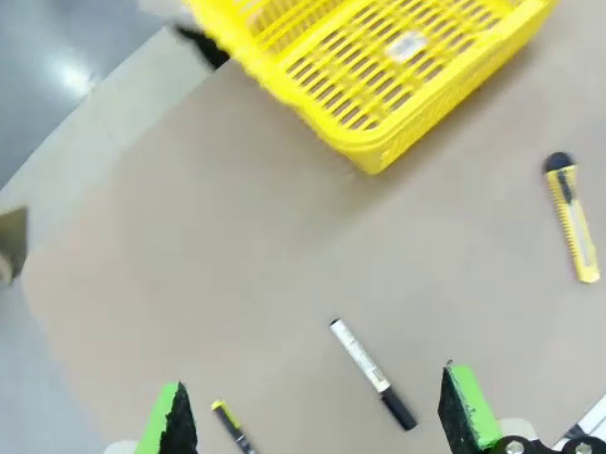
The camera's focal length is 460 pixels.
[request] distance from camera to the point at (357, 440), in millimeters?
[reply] I'd say 431 mm.
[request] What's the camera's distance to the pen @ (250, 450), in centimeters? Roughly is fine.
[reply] Its depth is about 45 cm.
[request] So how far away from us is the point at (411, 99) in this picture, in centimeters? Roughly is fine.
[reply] Estimated at 29 cm.
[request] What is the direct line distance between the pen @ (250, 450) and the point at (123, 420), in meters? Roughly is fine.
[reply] approx 0.16 m
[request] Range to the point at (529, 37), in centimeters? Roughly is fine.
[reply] 44 cm, roughly.
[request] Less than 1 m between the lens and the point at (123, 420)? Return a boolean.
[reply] True
